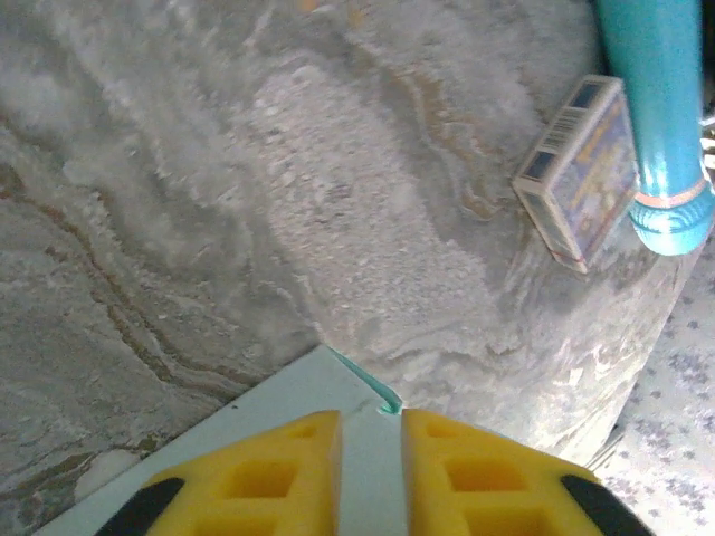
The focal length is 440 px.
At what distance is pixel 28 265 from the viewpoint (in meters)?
0.094

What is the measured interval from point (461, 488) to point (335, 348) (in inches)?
4.01

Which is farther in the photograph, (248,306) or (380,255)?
(380,255)

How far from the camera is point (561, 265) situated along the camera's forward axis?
0.878ft

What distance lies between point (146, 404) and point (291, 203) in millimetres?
72

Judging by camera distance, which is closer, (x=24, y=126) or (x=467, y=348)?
(x=24, y=126)

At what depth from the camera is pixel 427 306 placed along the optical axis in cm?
19.5

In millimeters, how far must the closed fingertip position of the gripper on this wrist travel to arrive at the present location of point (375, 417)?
28

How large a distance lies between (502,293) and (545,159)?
0.076 metres

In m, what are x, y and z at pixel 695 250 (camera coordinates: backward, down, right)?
(-0.469, -0.020, 0.360)

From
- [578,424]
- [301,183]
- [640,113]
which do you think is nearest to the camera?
[301,183]

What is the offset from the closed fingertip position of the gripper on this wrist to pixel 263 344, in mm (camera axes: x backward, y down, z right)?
(-52, -10, -34)

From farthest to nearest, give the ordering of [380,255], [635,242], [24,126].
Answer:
[635,242] → [380,255] → [24,126]

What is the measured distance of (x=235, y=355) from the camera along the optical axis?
0.459 ft

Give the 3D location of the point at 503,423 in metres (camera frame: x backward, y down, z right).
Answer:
(-0.317, 0.113, 0.102)

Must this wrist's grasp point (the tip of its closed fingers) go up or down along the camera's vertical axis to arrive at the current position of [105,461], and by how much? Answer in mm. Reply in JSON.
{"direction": "down", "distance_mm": 21}

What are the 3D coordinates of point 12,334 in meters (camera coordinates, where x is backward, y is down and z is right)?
(-0.098, 0.015, -0.079)

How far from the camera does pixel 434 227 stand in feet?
0.576

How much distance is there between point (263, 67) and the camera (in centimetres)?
10.8

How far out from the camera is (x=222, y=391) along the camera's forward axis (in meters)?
0.143

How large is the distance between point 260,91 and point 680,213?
253 mm

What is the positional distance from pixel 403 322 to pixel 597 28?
0.153m

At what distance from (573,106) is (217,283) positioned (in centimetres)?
16.6

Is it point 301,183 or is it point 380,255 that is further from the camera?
point 380,255

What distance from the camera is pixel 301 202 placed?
0.131 m

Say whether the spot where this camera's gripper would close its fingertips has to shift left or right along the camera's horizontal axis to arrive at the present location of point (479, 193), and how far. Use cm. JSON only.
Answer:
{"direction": "right", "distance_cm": 4.8}

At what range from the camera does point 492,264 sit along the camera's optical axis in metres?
0.215
